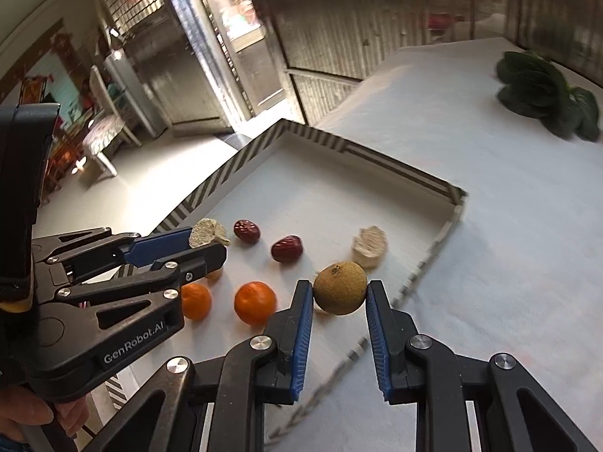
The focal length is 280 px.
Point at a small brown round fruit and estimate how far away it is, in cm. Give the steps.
Position in the image: (340, 285)
Endpoints: (340, 262), (340, 315)
Size in the image = 315 − 262 = 53 px
True size ≈ 2.4 cm
Depth = focal length × true size / size in the image = 280 × 2.4 / 53 = 12.7 cm
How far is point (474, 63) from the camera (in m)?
0.384
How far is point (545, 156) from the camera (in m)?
0.243
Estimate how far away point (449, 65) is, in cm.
39.1
